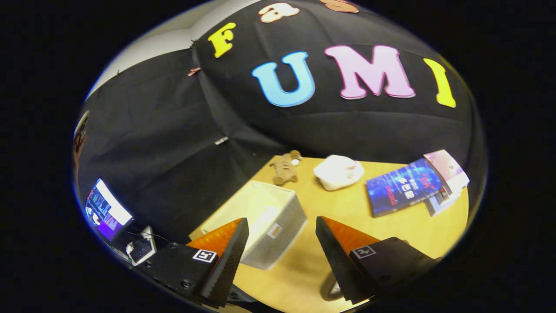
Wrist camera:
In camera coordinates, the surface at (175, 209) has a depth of 0.771 metres.
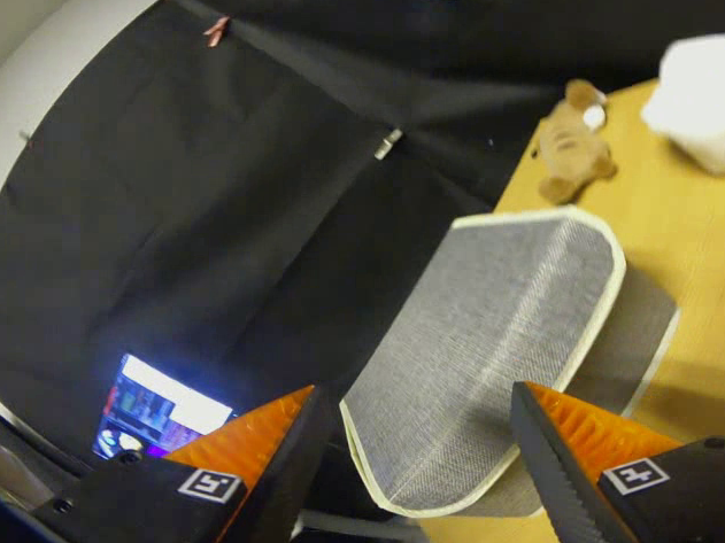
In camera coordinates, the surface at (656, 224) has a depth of 0.330 metres.
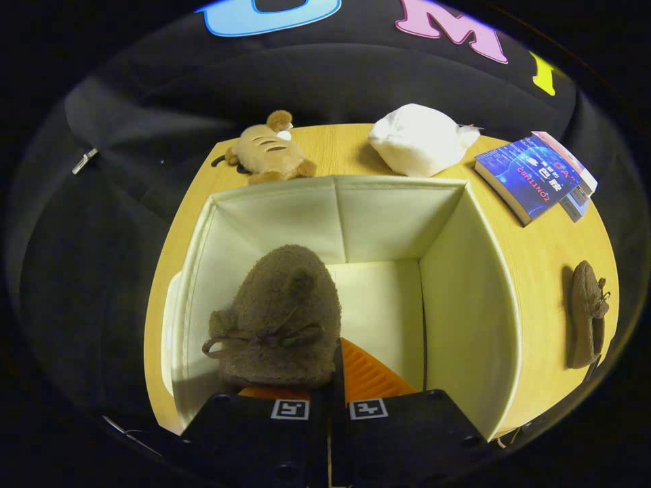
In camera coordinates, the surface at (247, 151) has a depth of 0.357 metres.
